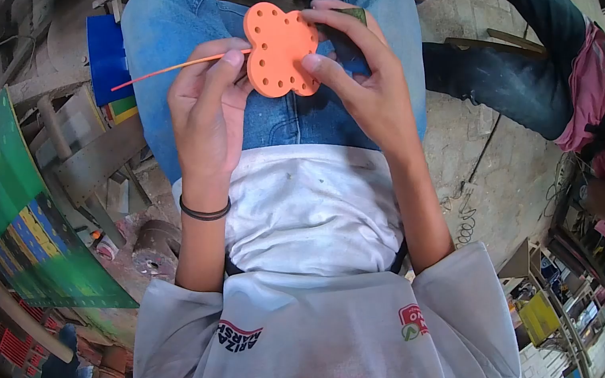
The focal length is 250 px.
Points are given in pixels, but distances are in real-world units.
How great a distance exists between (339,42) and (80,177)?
48.2 centimetres

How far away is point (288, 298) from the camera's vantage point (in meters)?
0.25

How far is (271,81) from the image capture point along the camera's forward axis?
0.528 feet

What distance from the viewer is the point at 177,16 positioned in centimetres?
20.2

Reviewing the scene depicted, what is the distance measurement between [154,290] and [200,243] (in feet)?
0.33

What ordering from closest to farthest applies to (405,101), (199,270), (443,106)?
(405,101) → (199,270) → (443,106)

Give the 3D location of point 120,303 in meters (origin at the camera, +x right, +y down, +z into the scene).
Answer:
(-0.294, 0.181, 0.284)

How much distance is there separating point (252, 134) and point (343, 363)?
0.777 feet

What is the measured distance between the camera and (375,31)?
0.560 ft

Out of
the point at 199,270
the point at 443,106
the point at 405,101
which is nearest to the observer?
the point at 405,101

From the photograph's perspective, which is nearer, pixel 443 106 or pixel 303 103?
pixel 303 103

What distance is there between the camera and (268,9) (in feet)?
0.47

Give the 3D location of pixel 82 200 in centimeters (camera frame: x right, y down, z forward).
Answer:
(-41.3, 1.4, 32.3)

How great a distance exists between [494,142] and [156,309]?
4.593ft

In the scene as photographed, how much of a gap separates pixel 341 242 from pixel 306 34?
8.73 inches

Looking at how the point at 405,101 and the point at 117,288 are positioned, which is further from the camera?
the point at 117,288

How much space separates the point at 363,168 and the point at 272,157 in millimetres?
110

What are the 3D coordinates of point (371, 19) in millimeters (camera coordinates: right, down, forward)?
(60, -148, 170)

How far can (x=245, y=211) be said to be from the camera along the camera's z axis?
26.6cm

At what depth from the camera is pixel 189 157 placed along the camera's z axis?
6.89 inches

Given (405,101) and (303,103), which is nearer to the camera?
(405,101)

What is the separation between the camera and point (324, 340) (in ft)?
0.57

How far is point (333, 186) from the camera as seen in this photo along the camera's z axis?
28.2cm
